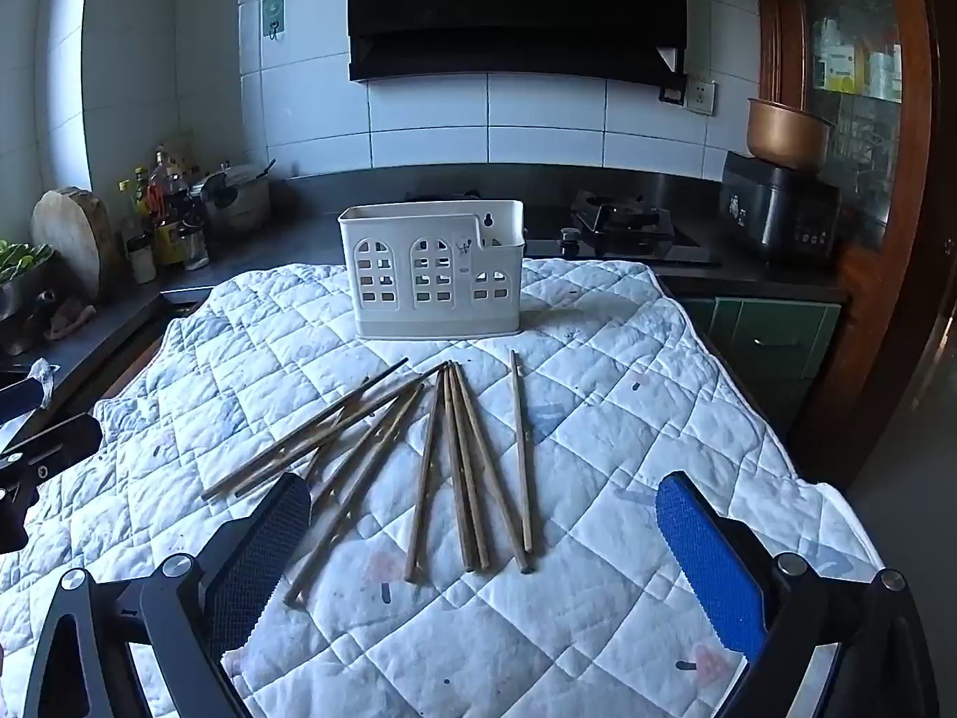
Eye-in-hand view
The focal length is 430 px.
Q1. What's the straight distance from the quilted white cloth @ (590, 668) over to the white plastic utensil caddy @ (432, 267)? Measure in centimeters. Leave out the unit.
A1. 38.3

